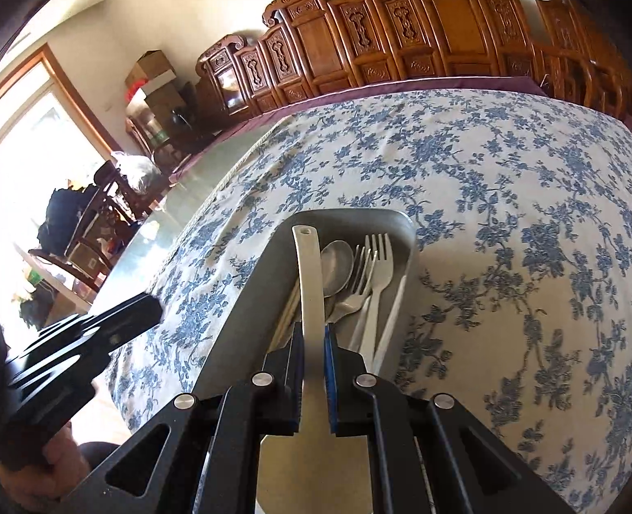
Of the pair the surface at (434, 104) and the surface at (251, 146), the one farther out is the surface at (251, 146).
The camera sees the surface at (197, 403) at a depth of 0.06 m.
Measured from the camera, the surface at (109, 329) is 0.09 m away.
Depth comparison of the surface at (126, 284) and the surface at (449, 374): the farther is the surface at (126, 284).
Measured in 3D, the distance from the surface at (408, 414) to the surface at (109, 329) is 0.14 m.
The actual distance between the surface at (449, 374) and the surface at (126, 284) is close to 0.62 m.
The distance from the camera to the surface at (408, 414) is 0.06 m.
